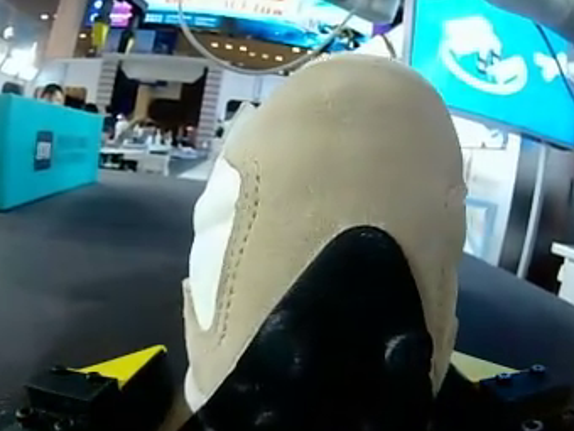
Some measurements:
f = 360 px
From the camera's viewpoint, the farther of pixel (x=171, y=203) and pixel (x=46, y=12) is pixel (x=46, y=12).
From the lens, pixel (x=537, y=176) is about 5.3 ft away.
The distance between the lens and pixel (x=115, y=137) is 11.6 ft.
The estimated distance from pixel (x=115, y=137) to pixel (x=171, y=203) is 11.6 ft.
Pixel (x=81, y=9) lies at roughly 17.5 ft from the camera.
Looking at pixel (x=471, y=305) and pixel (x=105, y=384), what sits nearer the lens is pixel (x=105, y=384).
